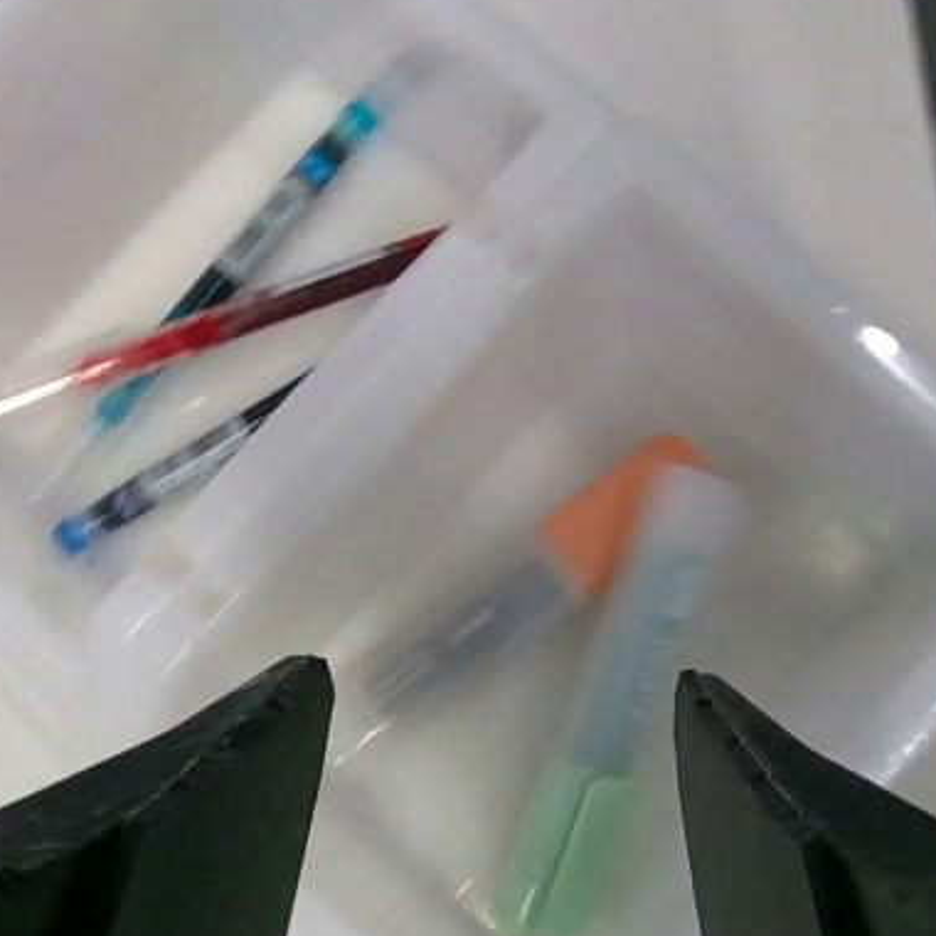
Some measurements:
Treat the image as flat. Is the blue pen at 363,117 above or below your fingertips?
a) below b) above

b

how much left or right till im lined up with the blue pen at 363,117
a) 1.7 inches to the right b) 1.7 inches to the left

b

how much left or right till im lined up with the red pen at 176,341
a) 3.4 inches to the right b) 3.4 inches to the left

b

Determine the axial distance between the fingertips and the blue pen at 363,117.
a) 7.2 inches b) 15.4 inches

a

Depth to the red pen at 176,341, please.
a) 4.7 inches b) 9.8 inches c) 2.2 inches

b

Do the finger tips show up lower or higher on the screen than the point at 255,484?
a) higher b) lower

b

